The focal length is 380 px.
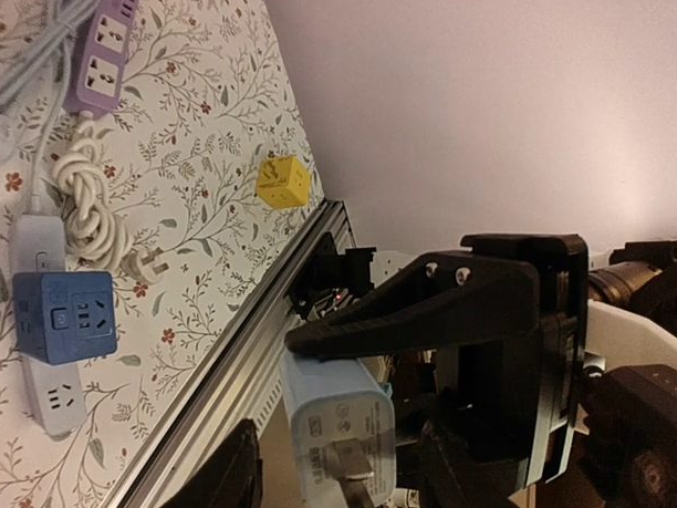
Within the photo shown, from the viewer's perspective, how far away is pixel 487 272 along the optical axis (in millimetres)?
112

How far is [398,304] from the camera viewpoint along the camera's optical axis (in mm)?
142

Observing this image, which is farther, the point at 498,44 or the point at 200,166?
the point at 498,44

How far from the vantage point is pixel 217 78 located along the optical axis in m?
0.47

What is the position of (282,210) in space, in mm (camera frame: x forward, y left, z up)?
(619, 93, 72)

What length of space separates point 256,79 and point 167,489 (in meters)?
0.60

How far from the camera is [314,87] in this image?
710 millimetres

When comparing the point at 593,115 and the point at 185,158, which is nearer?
the point at 185,158

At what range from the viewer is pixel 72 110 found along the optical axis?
0.875 feet

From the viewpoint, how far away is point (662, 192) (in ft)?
1.99

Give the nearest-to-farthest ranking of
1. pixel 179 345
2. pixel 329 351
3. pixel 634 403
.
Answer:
pixel 634 403, pixel 329 351, pixel 179 345

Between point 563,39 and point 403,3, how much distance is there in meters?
0.30

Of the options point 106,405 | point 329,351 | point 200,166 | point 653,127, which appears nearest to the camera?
point 329,351

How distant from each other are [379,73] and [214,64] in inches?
13.04

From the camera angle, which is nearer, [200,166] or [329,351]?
[329,351]

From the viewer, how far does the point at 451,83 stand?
634mm

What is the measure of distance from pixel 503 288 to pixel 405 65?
25.56 inches

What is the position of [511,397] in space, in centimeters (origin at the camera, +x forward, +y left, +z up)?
(12.1, -6.3, -5.3)

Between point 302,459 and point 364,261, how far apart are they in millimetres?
531

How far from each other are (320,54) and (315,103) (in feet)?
0.34

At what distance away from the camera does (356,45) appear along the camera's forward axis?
638 millimetres

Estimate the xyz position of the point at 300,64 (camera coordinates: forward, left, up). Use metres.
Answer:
(0.685, 0.076, 0.376)

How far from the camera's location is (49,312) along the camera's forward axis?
185mm
